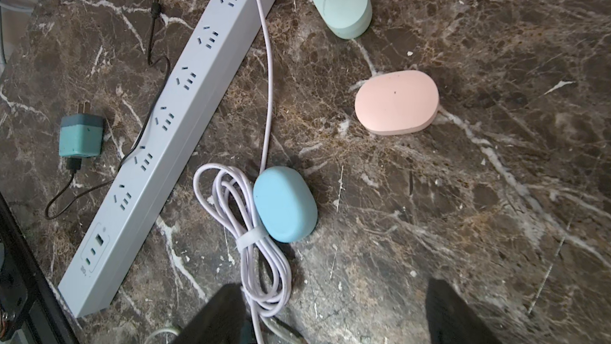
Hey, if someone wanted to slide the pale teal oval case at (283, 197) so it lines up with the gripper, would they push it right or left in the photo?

Right

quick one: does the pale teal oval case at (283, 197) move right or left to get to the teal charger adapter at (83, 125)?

Left

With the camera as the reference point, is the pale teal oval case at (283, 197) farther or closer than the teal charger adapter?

Closer

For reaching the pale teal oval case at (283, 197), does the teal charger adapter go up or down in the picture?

Down

